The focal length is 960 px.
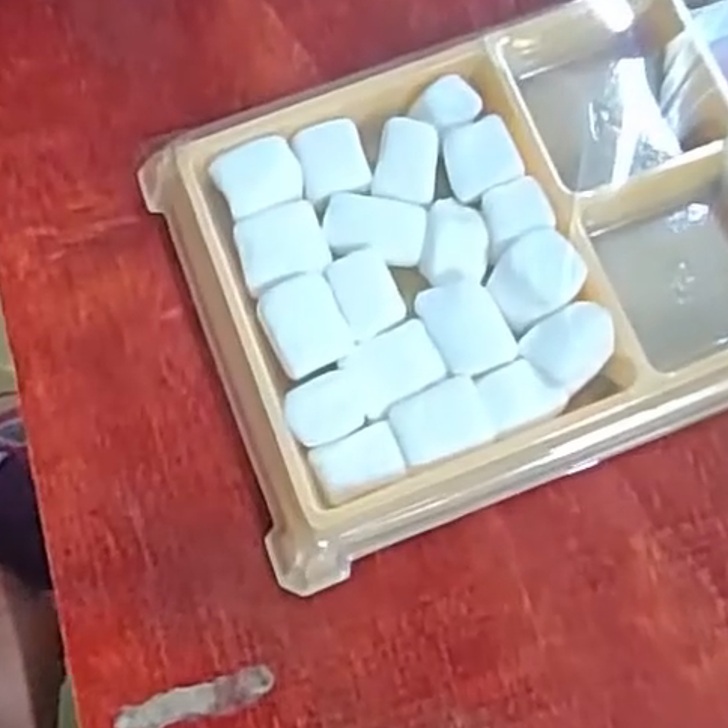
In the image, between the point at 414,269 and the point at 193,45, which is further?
the point at 193,45

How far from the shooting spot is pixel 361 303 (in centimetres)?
15.6

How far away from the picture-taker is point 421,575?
15.7cm

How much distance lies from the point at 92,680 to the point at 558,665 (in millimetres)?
73

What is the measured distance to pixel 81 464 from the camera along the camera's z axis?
0.165 m

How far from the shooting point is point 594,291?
0.155 metres

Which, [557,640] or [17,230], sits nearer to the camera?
[557,640]

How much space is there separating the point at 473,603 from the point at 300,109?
8.7 centimetres

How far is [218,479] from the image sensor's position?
16.3 centimetres

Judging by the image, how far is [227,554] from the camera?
159mm

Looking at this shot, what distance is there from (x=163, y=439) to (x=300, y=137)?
5.6 cm

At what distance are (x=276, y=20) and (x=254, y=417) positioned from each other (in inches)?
3.09

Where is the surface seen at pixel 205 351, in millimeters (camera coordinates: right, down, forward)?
(-27, -2, 167)

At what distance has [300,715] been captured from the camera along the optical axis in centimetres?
15.4

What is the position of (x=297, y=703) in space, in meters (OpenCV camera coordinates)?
(-0.010, 0.053, 0.154)

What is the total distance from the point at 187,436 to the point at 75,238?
1.64 inches

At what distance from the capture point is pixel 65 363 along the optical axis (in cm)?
16.8

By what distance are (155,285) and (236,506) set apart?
0.136 ft

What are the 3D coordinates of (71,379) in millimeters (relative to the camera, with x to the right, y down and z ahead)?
(-50, 2, 167)

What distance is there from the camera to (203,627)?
0.517 ft

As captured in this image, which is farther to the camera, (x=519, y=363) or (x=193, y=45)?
(x=193, y=45)
